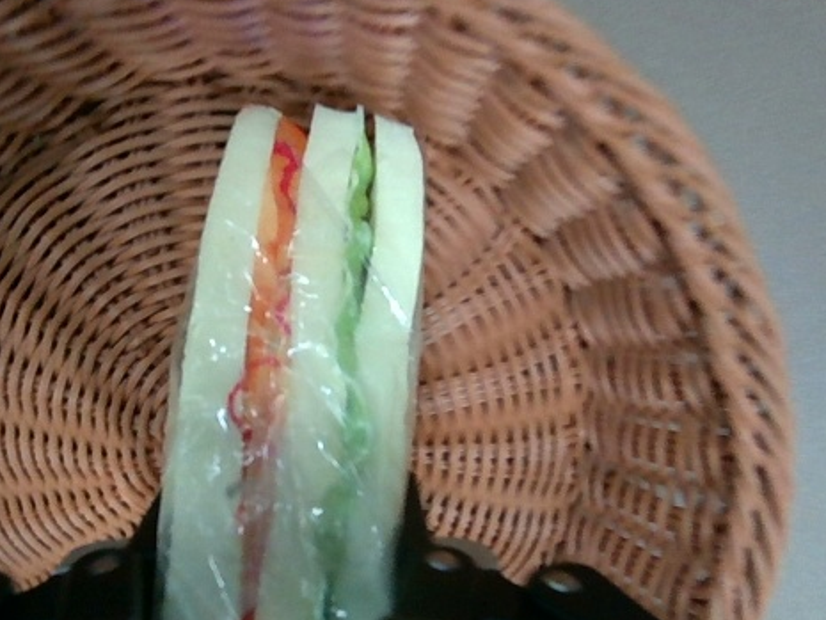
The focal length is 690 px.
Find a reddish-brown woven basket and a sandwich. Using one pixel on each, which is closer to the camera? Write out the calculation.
Reddish-brown woven basket: at (9, 112), depth ≈ 18.8 cm
Sandwich: at (290, 418), depth ≈ 14.3 cm
Comparison: 14.3 < 18.8
Closer: sandwich
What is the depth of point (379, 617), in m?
0.14
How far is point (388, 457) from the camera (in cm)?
14.5
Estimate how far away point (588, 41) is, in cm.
14.8
